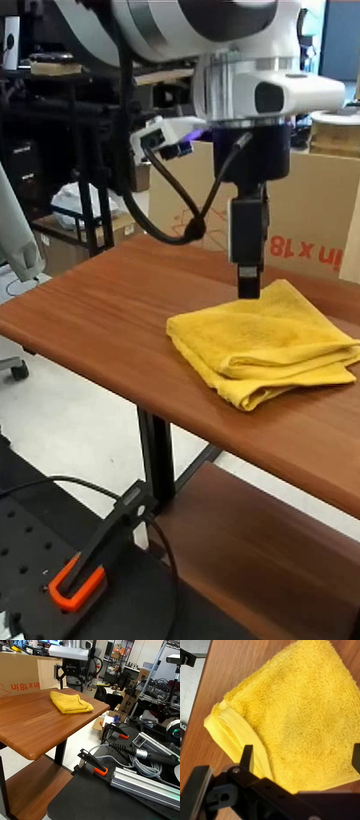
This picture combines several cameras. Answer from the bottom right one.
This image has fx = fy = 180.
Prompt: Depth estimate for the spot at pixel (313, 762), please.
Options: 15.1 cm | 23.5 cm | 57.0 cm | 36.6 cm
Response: 23.5 cm

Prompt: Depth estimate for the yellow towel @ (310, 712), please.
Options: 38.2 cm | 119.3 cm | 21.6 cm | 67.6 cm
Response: 21.6 cm

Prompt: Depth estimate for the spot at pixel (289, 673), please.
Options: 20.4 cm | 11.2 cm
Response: 20.4 cm

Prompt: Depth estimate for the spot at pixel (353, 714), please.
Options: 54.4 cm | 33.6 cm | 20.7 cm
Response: 20.7 cm

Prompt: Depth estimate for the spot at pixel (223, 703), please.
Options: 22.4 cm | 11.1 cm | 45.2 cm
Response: 22.4 cm

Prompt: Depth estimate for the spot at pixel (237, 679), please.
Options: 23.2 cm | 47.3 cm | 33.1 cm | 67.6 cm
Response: 23.2 cm

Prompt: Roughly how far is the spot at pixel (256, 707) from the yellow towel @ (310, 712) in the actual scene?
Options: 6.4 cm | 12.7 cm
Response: 6.4 cm

